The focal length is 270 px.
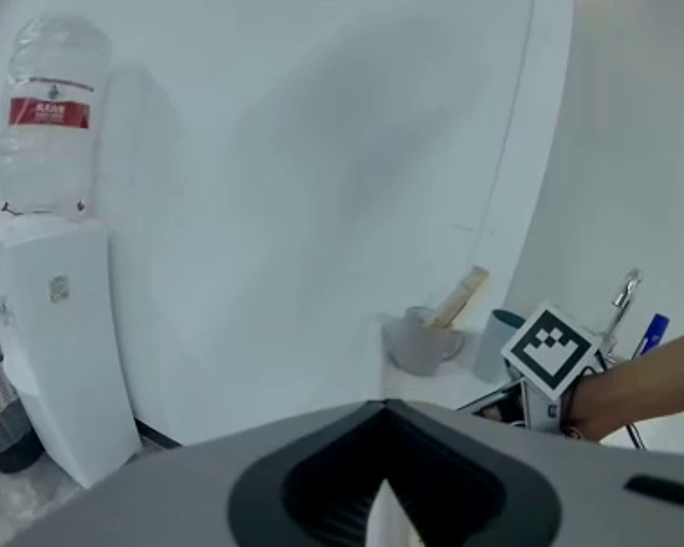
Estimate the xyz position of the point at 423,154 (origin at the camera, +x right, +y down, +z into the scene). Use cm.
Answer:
(14.5, -22.1, 46.1)

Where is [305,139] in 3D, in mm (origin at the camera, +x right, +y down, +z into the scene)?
(-75, -259, 503)

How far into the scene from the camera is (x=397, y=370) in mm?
426

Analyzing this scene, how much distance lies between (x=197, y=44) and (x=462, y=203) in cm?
70.4

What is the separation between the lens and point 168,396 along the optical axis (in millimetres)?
785

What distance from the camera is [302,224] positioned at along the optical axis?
1.788 feet

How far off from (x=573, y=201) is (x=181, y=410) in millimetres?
1292

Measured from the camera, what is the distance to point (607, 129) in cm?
45.2

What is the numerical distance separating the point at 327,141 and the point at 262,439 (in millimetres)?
518

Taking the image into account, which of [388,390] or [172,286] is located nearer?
[388,390]

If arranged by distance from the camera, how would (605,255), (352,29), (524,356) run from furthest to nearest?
(605,255)
(352,29)
(524,356)

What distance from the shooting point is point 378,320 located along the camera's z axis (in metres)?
0.524

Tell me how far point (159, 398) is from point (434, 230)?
98.2 centimetres

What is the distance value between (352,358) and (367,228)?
0.947 ft

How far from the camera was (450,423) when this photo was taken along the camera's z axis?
0.077 metres

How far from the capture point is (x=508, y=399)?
20.8cm

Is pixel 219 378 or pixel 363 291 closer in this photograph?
pixel 363 291

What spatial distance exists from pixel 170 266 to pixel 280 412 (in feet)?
1.546

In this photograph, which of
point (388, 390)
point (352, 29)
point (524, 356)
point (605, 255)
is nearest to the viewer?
point (524, 356)

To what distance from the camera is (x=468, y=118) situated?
0.425m

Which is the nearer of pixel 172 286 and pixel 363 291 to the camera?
pixel 363 291

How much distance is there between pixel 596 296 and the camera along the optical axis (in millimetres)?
562

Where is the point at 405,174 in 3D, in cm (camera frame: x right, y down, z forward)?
(11.4, -18.5, 47.7)
